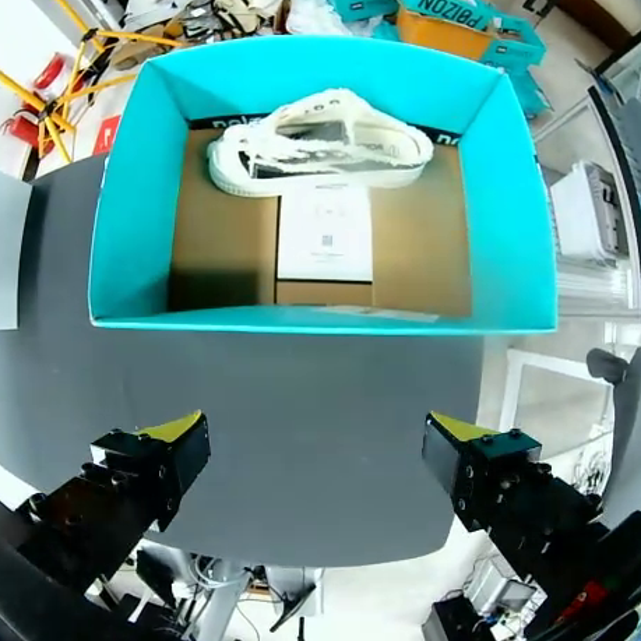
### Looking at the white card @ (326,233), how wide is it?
It measures about 11.0 centimetres.

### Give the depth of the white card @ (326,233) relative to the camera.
I'd estimate 34.8 centimetres.

